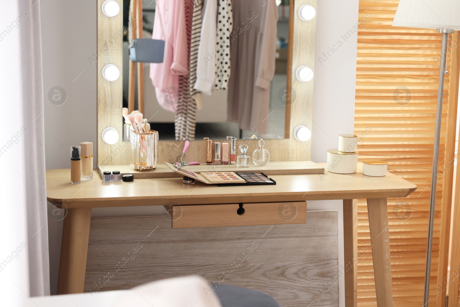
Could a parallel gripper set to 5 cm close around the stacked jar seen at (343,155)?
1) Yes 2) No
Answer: 2
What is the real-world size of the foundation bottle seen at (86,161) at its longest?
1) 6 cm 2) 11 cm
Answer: 2
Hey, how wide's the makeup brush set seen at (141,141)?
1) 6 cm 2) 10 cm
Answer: 2
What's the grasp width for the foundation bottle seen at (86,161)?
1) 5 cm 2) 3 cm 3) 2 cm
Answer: 2
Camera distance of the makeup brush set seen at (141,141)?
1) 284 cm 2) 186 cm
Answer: 2
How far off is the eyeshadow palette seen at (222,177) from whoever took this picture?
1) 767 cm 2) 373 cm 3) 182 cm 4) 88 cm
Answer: 3
